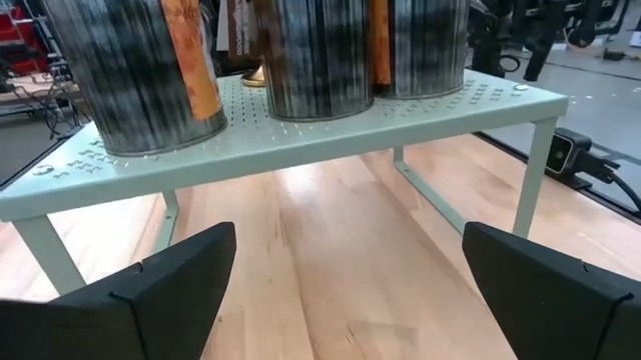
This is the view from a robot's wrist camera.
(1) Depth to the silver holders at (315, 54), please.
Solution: 18.6 centimetres
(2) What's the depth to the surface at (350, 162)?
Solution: 49.0 centimetres
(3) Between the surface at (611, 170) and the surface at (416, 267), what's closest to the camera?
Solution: the surface at (416, 267)
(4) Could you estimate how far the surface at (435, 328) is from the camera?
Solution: 23.8 centimetres
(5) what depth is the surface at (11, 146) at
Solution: 302.8 centimetres
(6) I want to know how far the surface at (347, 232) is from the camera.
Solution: 34.7 centimetres
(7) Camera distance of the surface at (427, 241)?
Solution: 32.3 centimetres
